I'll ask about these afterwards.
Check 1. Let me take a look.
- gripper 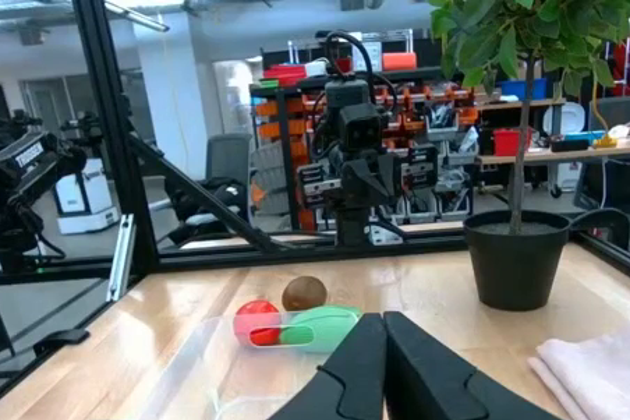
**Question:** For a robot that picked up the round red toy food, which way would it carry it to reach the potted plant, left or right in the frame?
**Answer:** Right

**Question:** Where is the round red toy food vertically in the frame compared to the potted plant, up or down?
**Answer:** Down

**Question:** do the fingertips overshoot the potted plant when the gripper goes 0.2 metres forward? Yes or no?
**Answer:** No

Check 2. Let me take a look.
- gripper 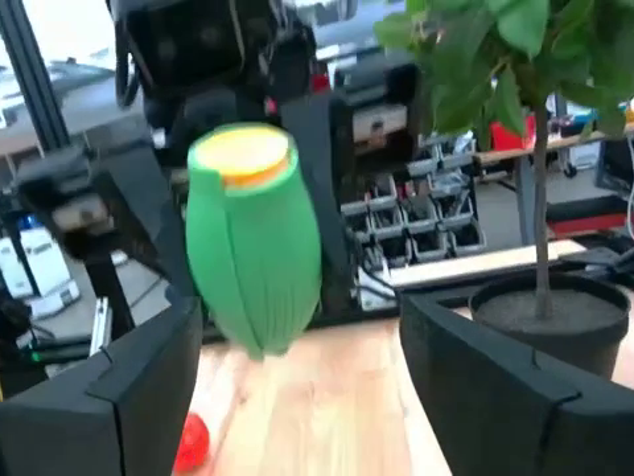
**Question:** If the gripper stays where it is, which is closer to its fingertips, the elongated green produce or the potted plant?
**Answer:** The elongated green produce

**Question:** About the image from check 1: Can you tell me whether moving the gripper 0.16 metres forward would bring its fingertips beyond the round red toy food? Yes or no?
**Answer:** No

